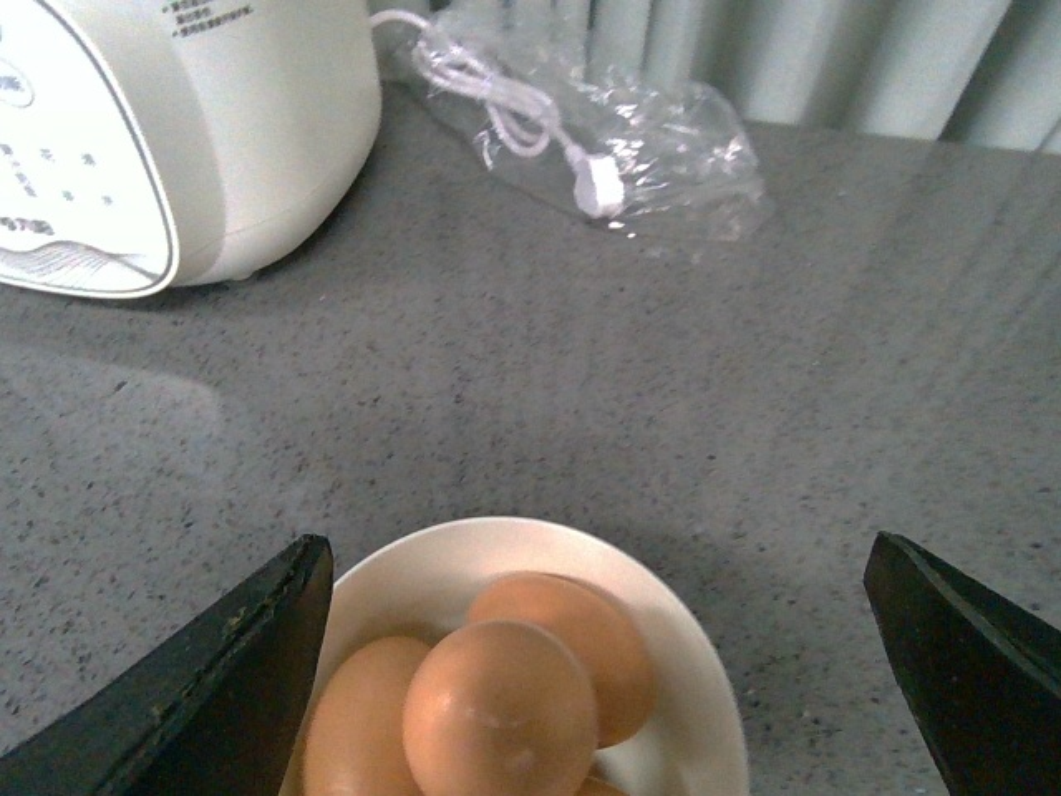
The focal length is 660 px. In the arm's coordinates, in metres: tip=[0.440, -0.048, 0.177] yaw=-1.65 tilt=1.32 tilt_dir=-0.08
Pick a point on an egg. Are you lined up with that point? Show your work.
Egg: at (499, 720)
Spot straight below the gripper: (561, 680)
Offset right in the picture: about -0.012 m
Offset up in the picture: about -0.008 m
Picture right, in the arm's axes = (cos(yaw), sin(yaw)) = (cos(-1.65), sin(-1.65)) = (-0.079, -0.997)
Picture up, in the arm's axes = (-sin(yaw), cos(yaw)) = (0.997, -0.079)
Move = offset right * picture right + offset up * picture up = -0.012 * (-0.079, -0.997) + (-0.008) * (0.997, -0.079) = (-0.007, 0.013) m
Goal = tip + move = (0.440, -0.048) + (-0.007, 0.013) = (0.433, -0.035) m
Length of the move = sqrt((-0.007)^2 + 0.013^2) = 0.015 m
Lined up (within 0.02 m)? 0.015 < 0.02, so yes
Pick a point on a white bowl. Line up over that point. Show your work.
White bowl: at (415, 587)
Spot straight below the gripper: (561, 680)
Offset right in the picture: about -0.038 m
Offset up in the picture: about 0.042 m
Picture right, in the arm's axes = (cos(yaw), sin(yaw)) = (cos(-1.65), sin(-1.65)) = (-0.079, -0.997)
Picture up, in the arm's axes = (-sin(yaw), cos(yaw)) = (0.997, -0.079)
Move = offset right * picture right + offset up * picture up = -0.038 * (-0.079, -0.997) + 0.042 * (0.997, -0.079) = (0.045, 0.035) m
Goal = tip + move = (0.440, -0.048) + (0.045, 0.035) = (0.485, -0.013) m
Length of the move = sqrt(0.045^2 + 0.035^2) = 0.057 m
Lined up before moving (within 0.02 m)? 0.057 >= 0.02, so no
